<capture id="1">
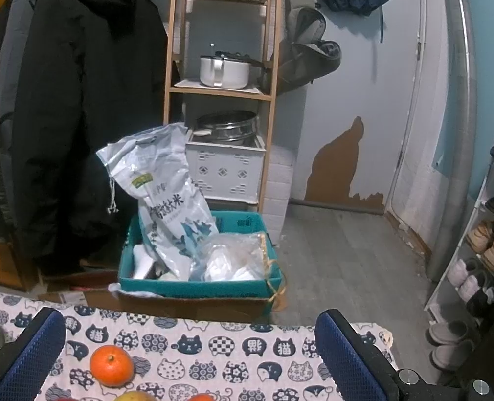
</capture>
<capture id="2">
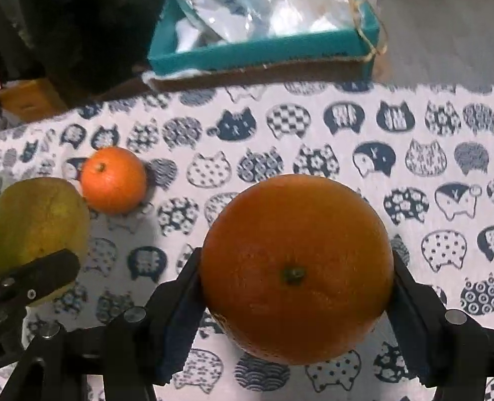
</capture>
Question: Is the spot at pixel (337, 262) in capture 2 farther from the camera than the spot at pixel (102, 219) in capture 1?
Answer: No.

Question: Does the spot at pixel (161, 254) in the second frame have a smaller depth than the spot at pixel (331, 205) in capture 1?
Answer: Yes.

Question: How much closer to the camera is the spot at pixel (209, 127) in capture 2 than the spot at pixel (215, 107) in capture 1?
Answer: 734 mm.

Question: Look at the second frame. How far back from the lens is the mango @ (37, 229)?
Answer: 135 mm.

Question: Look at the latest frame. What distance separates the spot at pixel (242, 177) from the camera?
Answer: 278 mm.

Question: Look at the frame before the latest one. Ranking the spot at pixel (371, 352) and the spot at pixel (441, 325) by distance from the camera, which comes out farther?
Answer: The spot at pixel (441, 325).

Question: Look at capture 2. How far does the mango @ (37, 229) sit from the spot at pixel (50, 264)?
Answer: 19 mm.

